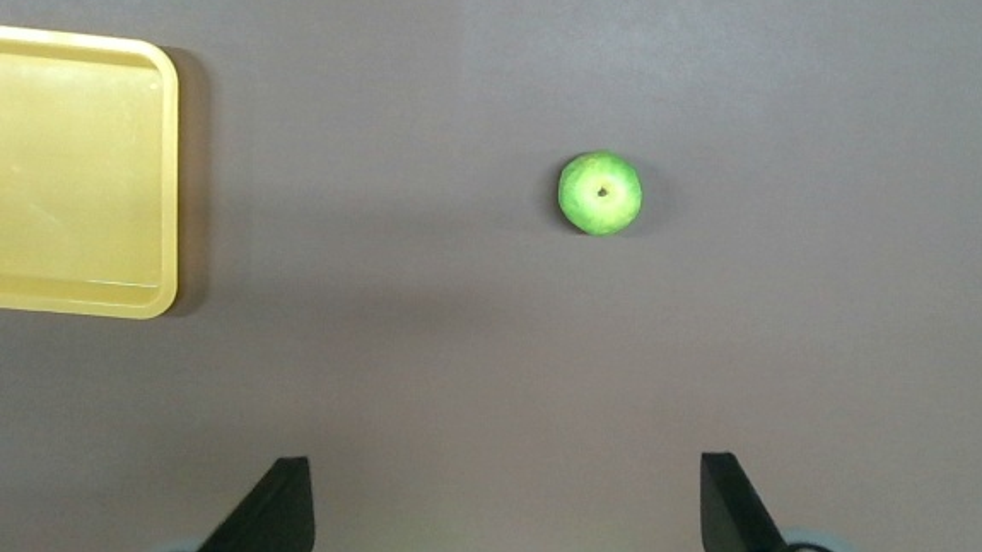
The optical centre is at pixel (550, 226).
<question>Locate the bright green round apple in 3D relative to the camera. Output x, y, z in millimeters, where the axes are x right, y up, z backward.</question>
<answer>(43, 37, -590)</answer>
